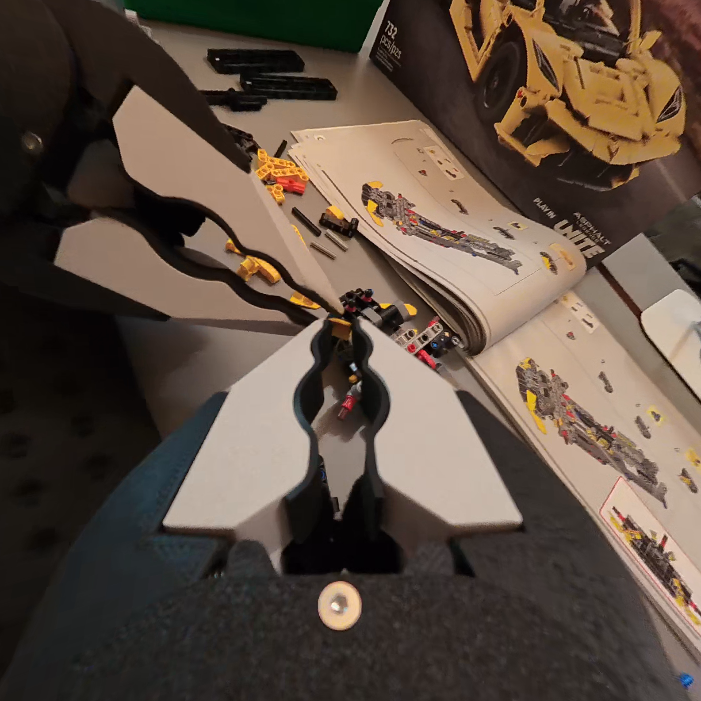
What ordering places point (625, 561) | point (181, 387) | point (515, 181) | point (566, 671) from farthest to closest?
point (515, 181) → point (625, 561) → point (181, 387) → point (566, 671)

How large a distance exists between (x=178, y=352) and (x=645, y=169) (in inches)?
17.22

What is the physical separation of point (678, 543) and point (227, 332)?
380 millimetres

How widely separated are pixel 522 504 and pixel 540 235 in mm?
370

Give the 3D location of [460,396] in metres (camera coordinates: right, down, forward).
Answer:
(0.029, 0.012, 0.094)

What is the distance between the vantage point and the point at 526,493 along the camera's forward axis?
0.226 ft

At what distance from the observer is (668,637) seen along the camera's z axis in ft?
0.795

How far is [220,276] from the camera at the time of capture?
0.139 m

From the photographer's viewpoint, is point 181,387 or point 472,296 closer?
point 181,387

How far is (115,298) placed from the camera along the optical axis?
0.129 metres

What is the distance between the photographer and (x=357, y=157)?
0.364 meters

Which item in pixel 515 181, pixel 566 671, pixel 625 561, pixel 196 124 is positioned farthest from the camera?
pixel 515 181

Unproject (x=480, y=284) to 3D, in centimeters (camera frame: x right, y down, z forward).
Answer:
(10.3, -5.2, 28.6)

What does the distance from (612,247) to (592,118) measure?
0.419ft

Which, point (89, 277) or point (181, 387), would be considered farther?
point (181, 387)

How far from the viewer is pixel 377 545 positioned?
0.620 ft

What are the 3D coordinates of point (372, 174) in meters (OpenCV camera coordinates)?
(0.022, -0.175, 0.360)

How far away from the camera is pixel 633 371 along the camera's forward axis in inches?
14.34

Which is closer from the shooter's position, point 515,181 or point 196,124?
point 196,124

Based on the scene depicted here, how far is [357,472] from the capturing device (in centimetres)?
21.7

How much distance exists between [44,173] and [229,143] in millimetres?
59

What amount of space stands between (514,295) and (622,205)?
18.7cm

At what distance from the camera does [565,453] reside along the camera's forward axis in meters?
0.281
